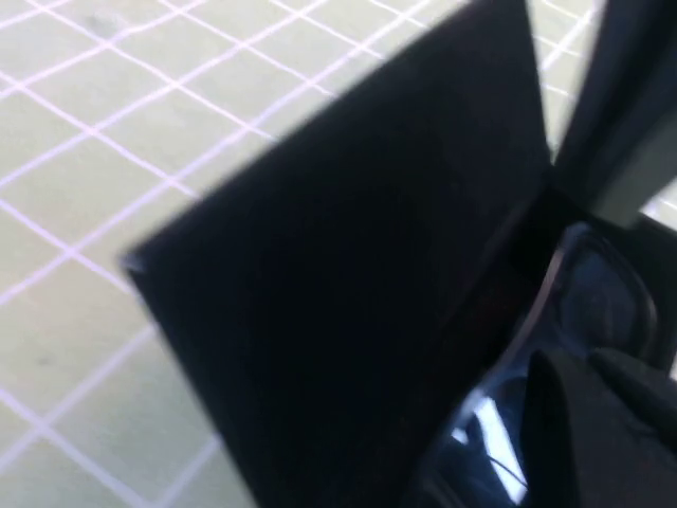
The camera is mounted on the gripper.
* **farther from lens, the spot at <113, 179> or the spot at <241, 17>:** The spot at <241, 17>
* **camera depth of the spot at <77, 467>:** 167 mm
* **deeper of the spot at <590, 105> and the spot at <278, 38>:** The spot at <278, 38>
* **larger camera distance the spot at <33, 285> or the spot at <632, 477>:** The spot at <33, 285>
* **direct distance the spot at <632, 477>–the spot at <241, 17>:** 300 mm
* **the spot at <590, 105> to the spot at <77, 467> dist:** 150 mm
